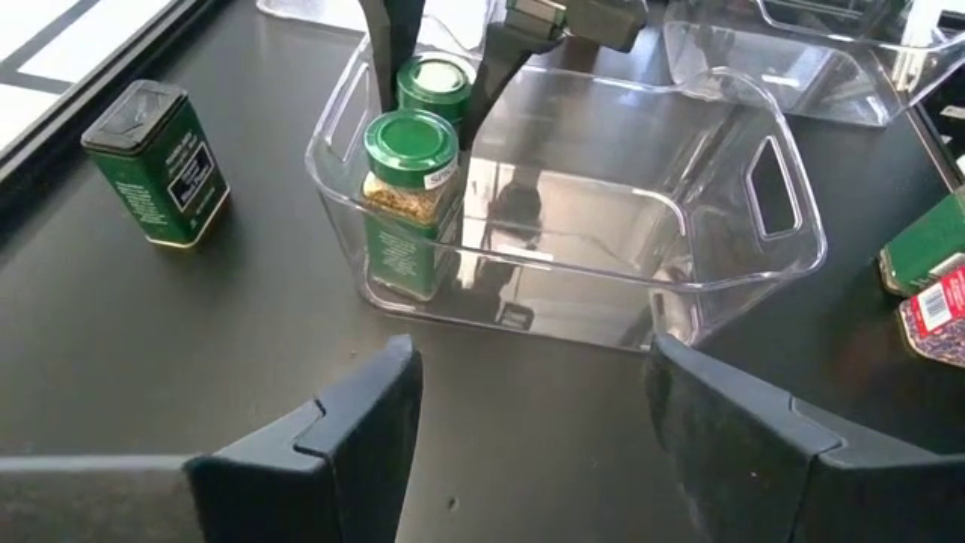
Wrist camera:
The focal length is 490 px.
Is my end effector aligned on the green lid at (410, 136) inside 4 cm? Answer: no
Is my end effector aligned on the green-topped jar at (410, 187) inside 3 cm? Answer: no
Should the end effector go left or right so it's aligned with the small green tin at (145, 144)? Answer: left
Still short of the green-topped jar at (410, 187) after the jaws advance 30 cm straight ahead? Answer: no
How far forward is the small green tin at (145, 144), measured from the fingertips along where the gripper points? Answer: 16.7 cm
